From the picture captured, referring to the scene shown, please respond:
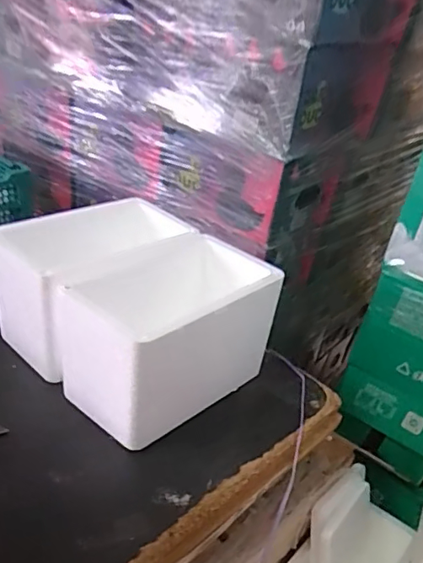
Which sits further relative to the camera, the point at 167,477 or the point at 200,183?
the point at 200,183

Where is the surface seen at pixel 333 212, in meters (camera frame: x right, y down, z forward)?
(0.249, -0.125, 1.186)

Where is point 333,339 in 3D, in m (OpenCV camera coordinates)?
(0.361, 0.189, 1.622)

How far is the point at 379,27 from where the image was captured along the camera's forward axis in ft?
3.520

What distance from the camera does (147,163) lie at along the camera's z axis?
1163 millimetres

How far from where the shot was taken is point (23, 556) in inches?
20.78

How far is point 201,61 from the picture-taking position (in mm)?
1057

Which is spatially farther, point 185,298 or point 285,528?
point 285,528

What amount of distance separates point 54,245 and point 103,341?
24.0 cm

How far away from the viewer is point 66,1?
3.982 feet

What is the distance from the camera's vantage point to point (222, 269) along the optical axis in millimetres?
778

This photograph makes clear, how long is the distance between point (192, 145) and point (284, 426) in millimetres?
585

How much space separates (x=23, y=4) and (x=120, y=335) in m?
0.991

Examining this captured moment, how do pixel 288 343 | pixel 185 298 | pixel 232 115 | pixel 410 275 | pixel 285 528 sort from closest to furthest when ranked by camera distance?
pixel 185 298 → pixel 285 528 → pixel 410 275 → pixel 232 115 → pixel 288 343

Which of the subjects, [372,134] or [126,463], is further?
[372,134]

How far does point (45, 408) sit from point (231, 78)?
0.641m

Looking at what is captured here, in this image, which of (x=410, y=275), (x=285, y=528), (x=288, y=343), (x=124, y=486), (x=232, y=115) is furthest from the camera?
(x=288, y=343)

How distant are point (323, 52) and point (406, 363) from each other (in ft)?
1.735

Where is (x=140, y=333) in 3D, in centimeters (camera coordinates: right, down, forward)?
(-8.1, 6.4, 60.6)

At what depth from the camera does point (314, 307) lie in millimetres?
1286

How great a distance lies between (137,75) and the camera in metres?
1.146

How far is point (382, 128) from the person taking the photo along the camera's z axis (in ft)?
3.847

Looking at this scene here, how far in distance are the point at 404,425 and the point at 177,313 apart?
23.71 inches
